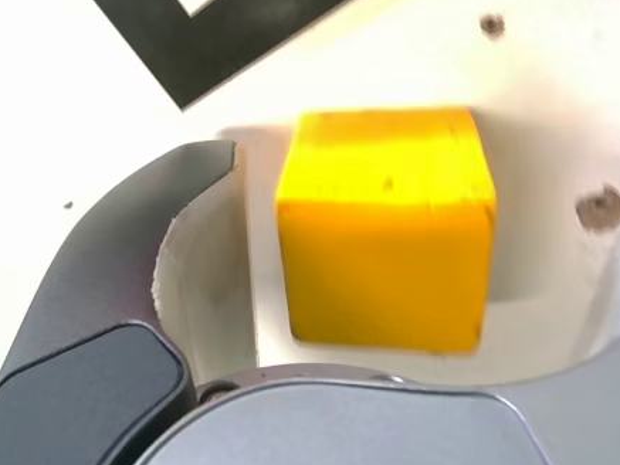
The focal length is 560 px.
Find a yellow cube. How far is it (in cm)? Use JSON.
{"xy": [388, 196], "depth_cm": 10.3}
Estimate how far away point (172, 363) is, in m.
0.068
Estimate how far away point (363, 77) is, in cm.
13.0
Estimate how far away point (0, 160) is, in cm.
16.9
